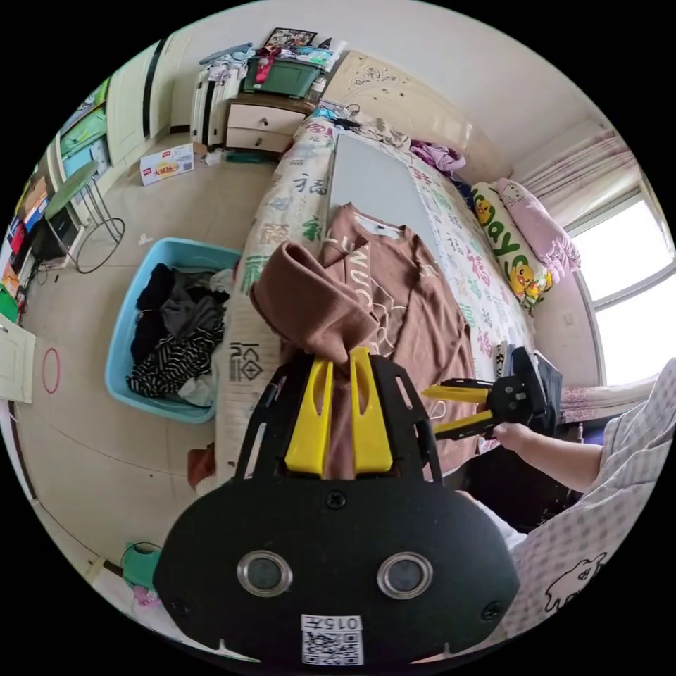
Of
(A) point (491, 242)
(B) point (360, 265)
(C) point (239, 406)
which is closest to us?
(C) point (239, 406)

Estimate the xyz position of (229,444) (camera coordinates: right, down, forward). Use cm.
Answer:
(-18.6, 16.7, 27.8)

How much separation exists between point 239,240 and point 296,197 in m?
0.523

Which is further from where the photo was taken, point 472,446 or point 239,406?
point 472,446

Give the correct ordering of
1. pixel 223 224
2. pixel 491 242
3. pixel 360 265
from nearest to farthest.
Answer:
pixel 360 265, pixel 223 224, pixel 491 242

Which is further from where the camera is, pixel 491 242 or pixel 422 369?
pixel 491 242

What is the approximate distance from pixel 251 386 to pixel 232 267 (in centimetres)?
49.6

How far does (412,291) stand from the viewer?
48.8 cm

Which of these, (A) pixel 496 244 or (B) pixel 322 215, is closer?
(B) pixel 322 215

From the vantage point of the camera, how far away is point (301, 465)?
0.197 feet

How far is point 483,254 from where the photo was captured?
2.986 ft

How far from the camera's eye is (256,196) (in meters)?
0.916

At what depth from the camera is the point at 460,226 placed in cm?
87.7

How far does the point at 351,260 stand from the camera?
424 mm

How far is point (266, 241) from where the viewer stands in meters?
0.400

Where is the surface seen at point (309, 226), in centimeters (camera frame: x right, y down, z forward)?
(-7.8, -30.1, 44.6)

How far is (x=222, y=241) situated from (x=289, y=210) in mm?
576

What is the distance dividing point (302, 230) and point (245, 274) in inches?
7.25

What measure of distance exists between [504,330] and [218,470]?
3.870 feet

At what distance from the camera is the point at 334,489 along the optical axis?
0.159 feet

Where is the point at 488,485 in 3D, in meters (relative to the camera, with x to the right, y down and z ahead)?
(0.913, 0.864, 0.821)

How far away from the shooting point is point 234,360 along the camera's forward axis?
320 mm

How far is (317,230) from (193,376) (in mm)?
549
